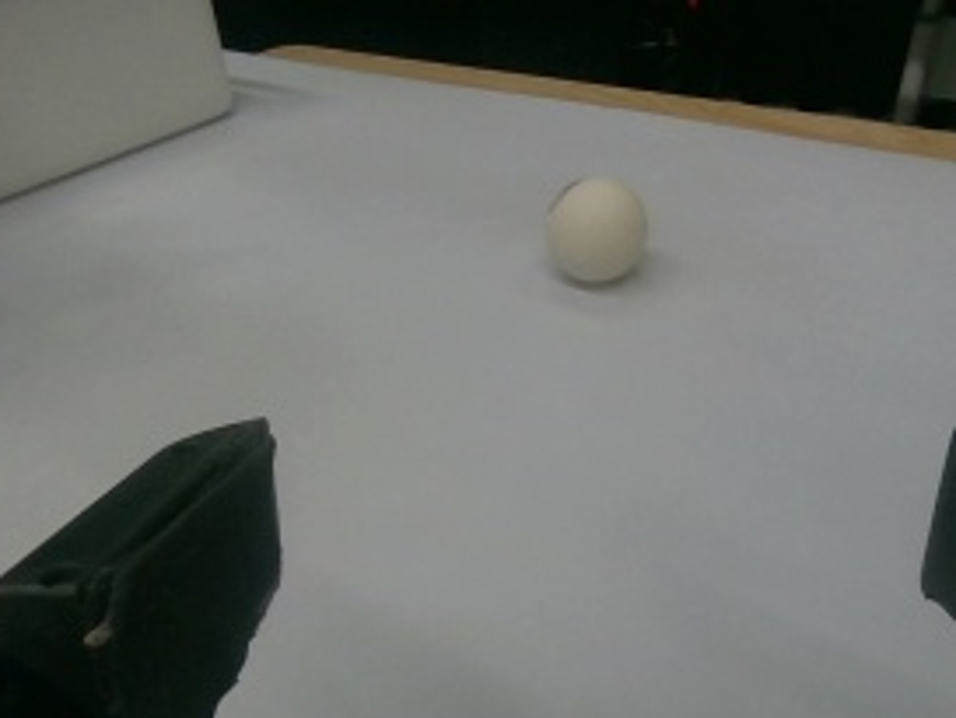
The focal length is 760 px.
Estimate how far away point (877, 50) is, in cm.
149.0
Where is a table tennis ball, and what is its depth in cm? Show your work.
Position in the image: (600, 222)
Endpoints: (597, 180), (597, 281)
Span in the image = 281 - 180 = 101 px
True span ≈ 3.7 cm
Depth = focal length * true span / span in the image = 760 * 3.7 / 101 = 27.8 cm
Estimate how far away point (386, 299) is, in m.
0.304
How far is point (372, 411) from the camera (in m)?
0.250
